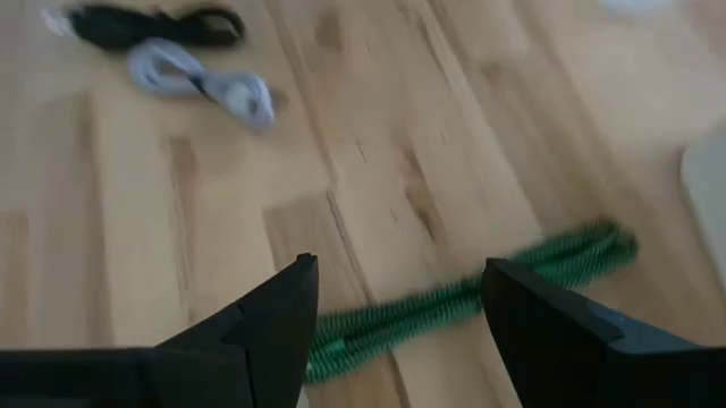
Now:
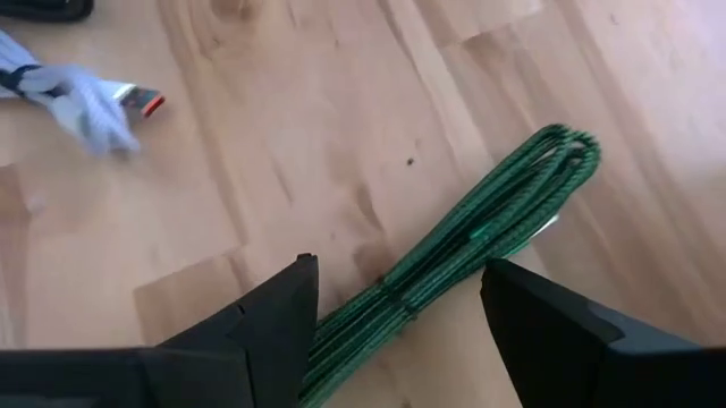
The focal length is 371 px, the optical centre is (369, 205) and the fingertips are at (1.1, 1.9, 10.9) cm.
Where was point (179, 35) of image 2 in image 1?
[295, 57]
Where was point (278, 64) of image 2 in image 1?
[359, 77]
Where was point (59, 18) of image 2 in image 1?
[220, 44]
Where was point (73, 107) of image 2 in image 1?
[243, 94]
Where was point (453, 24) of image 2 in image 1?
[473, 57]
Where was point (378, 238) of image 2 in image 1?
[421, 184]
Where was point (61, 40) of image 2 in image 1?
[218, 60]
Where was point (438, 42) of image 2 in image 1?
[463, 68]
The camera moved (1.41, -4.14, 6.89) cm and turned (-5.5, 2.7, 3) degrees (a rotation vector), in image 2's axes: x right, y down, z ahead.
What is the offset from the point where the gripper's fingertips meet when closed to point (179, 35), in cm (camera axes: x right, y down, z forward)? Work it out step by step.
Same point in image 1: (295, 57)
Lens distortion: small
With the camera's turn undone = (295, 57) rotated by (5.5, -2.7, -3) degrees = (264, 17)
Parallax in x = 264 - 179 = 85 px
Pixels from centre = 264 - 369 = -105 px
Depth = (focal length * move right - pixels from centre * move ahead) / parallax = (371 * 1.41 - (-105) * 6.89) / 85 = (523.11 - (-723.45)) / 85 = 1246.56 / 85 = 14.7 cm
Right of the camera = (x - centre x) * depth / focal length = (179 - 369) * 14.7 / 371 = -7.5 cm
Down from the camera = (y - centre y) * depth / focal length = (35 - 205) * 14.7 / 371 = -6.7 cm
From the fingertips = (right, down, depth) - fingertips = (-7.5, -6.7, 14.7) - (1.1, 1.9, 10.9) = (-8.6, -8.6, 3.8) cm
Would the fingertips close on that exact spot? no
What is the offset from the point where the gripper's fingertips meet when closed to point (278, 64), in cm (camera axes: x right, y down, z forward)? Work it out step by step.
Same point in image 1: (359, 77)
Lens distortion: small
With the camera's turn undone = (359, 77) rotated by (5.5, -2.7, -3) degrees = (333, 36)
Parallax in x = 333 - 278 = 55 px
Pixels from centre = 333 - 369 = -36 px
Depth = (focal length * move right - pixels from centre * move ahead) / parallax = (371 * 1.41 - (-36) * 6.89) / 55 = (523.11 - (-248.04)) / 55 = 771.15 / 55 = 14.0 cm
Right of the camera = (x - centre x) * depth / focal length = (278 - 369) * 14.0 / 371 = -3.4 cm
Down from the camera = (y - centre y) * depth / focal length = (64 - 205) * 14.0 / 371 = -5.3 cm
From the fingertips = (right, down, depth) - fingertips = (-3.4, -5.3, 14.0) - (1.1, 1.9, 10.9) = (-4.5, -7.2, 3.1) cm
Would the fingertips close on that exact spot? no
